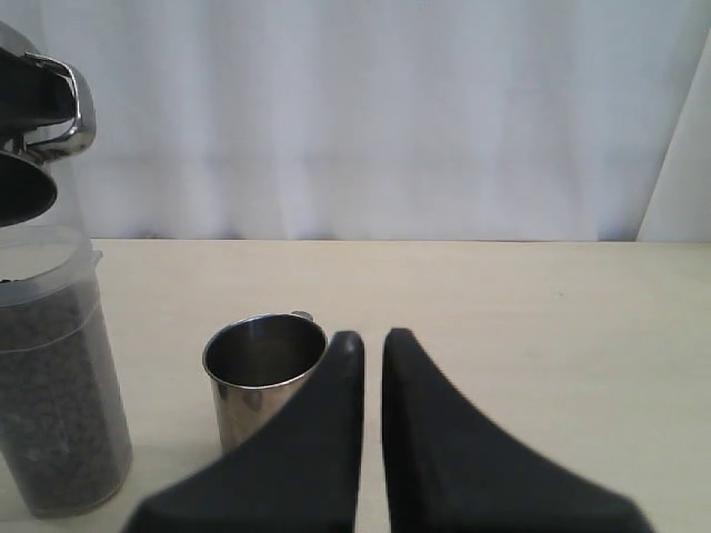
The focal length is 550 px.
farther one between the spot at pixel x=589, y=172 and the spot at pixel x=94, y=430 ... the spot at pixel x=589, y=172
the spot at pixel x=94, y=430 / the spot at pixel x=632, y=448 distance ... 377mm
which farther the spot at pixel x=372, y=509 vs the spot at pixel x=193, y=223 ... the spot at pixel x=193, y=223
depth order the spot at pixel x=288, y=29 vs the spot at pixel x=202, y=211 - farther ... the spot at pixel x=202, y=211
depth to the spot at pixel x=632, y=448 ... 412mm
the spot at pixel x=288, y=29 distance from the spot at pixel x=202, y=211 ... 273mm
